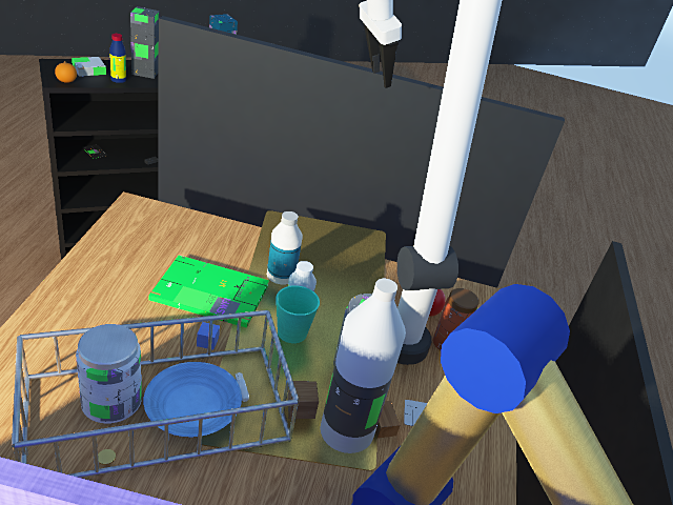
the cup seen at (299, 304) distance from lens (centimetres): 124
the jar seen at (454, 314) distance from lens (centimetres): 120
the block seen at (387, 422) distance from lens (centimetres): 107
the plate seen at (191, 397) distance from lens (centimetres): 109
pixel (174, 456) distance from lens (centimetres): 99
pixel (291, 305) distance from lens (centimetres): 124
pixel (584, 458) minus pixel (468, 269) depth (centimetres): -104
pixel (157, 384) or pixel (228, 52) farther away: pixel (228, 52)
